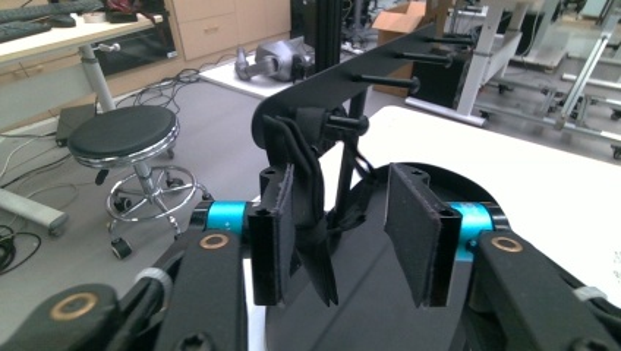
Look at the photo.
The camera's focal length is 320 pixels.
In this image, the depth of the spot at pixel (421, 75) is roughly 1.99 m.
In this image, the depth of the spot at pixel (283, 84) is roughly 2.32 m.
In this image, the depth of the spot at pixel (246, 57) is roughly 2.51 m.
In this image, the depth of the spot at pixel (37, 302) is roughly 0.98 m.
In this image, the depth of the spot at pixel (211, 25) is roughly 2.60 m.
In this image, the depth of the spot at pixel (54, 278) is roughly 1.04 m.
